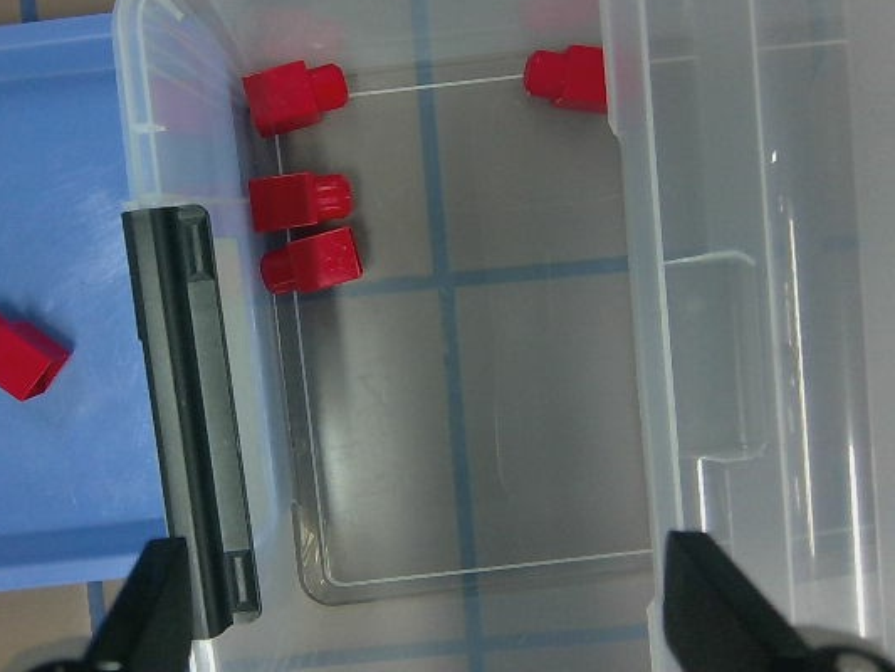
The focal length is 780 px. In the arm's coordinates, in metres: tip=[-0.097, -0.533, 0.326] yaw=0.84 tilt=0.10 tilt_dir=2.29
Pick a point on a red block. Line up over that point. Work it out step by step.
Red block: pixel (19, 360)
Spot straight below the gripper: (381, 356)
Gap right in the image: about -0.214 m
Gap up in the image: about 0.005 m
Image right, in the arm's axes = (cos(yaw), sin(yaw)) = (cos(0.84), sin(0.84)) = (0.667, 0.745)
Image up, in the arm's axes = (-sin(yaw), cos(yaw)) = (-0.745, 0.667)
Move = gap right * image right + gap up * image up = -0.214 * (0.667, 0.745) + 0.005 * (-0.745, 0.667) = (-0.146, -0.156) m
Goal = tip + move = (-0.097, -0.533) + (-0.146, -0.156) = (-0.243, -0.689) m
Distance to move = sqrt((-0.146)^2 + (-0.156)^2) = 0.214 m
Already lined up (within 0.02 m)? 0.214 >= 0.02, so no
